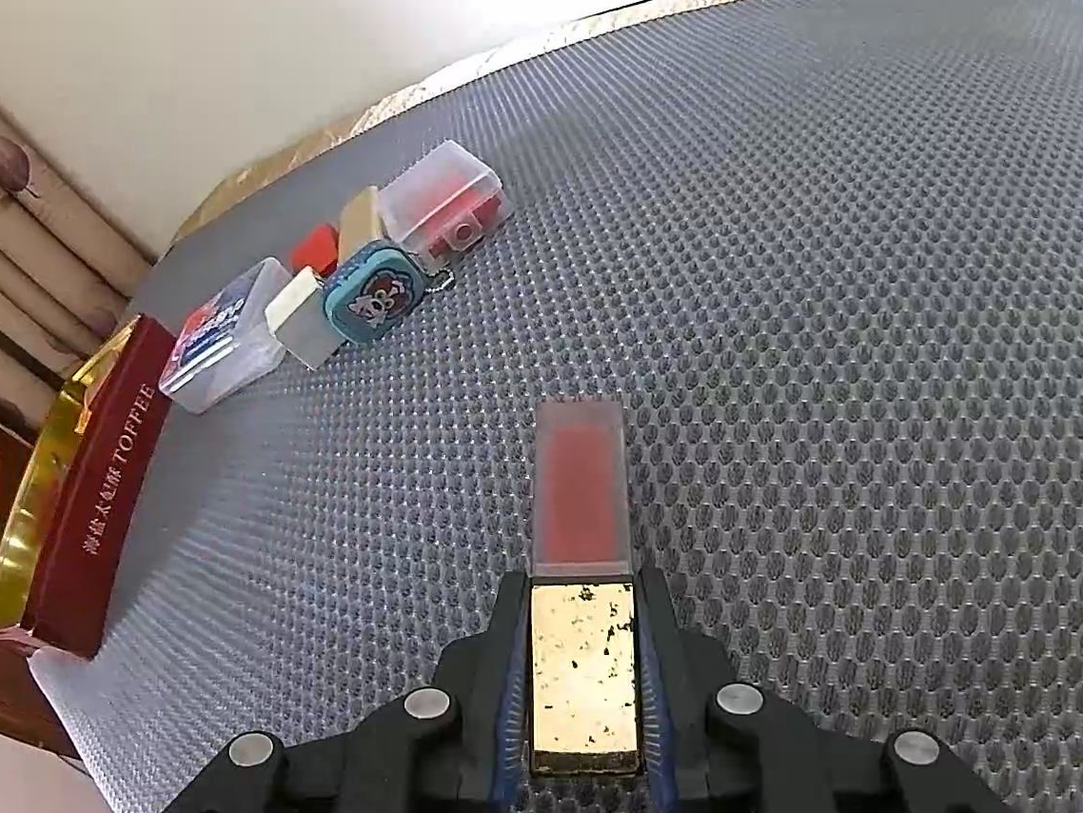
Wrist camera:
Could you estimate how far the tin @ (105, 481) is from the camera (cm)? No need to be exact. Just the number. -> 28
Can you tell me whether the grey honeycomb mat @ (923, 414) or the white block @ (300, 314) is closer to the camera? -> grey honeycomb mat
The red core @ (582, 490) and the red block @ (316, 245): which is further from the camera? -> red block
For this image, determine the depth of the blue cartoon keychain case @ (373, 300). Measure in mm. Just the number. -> 247
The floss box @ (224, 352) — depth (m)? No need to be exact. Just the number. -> 0.29
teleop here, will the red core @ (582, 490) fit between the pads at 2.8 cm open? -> Yes
